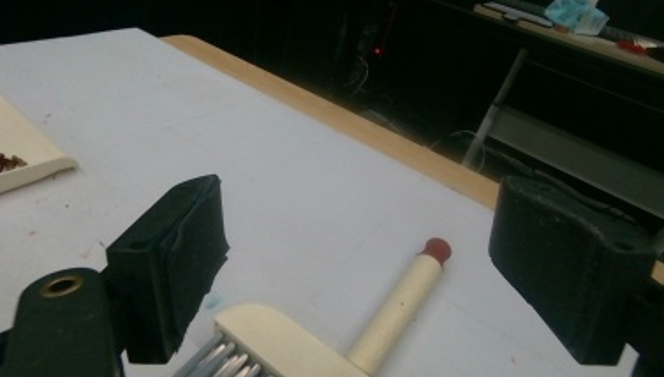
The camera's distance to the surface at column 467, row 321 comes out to 28.3 cm.
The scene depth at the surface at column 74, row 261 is 25.3 cm.
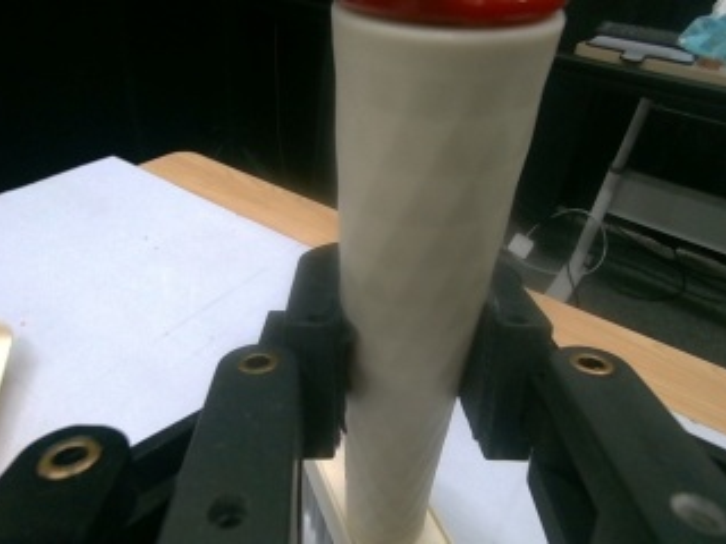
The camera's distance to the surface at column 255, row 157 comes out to 159.0 cm.
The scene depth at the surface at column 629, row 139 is 136.9 cm.
